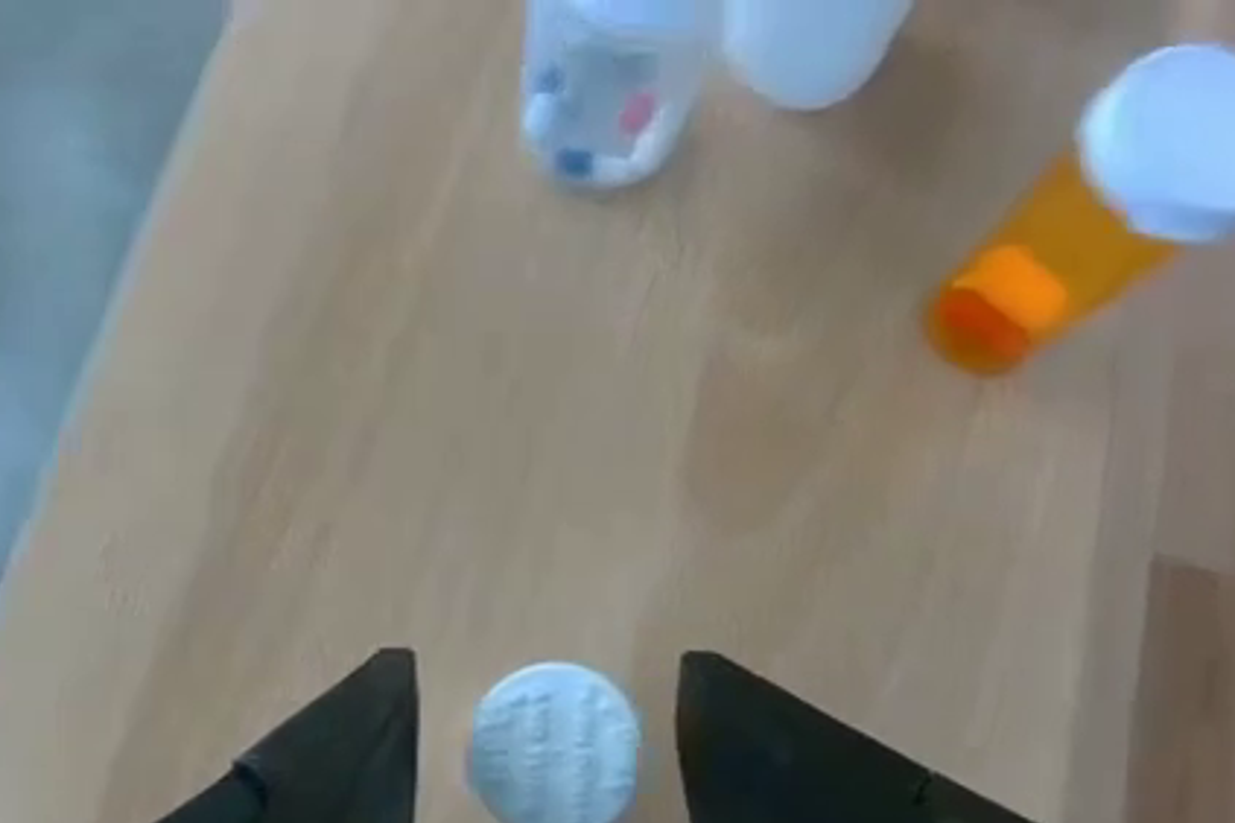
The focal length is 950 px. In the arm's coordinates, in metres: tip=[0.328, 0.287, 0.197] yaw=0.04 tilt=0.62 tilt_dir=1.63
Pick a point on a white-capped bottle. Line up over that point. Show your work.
White-capped bottle: at (556, 751)
Where the gripper would land: (566, 697)
Offset right in the image ≈ -0.001 m
Offset up in the image ≈ -0.006 m
Image right, in the arm's axes = (cos(yaw), sin(yaw)) = (cos(0.04), sin(0.04)) = (0.999, 0.040)
Image up, in the arm's axes = (-sin(yaw), cos(yaw)) = (-0.040, 0.999)
Move = offset right * image right + offset up * image up = -0.001 * (0.999, 0.040) + (-0.006) * (-0.040, 0.999) = (-0.001, -0.006) m
New position = tip + move = (0.328, 0.287) + (-0.001, -0.006) = (0.327, 0.281) m
Distance to move = sqrt((-0.001)^2 + (-0.006)^2) = 0.006 m
Lined up before the move (within 0.02 m)? 0.006 < 0.02, so yes
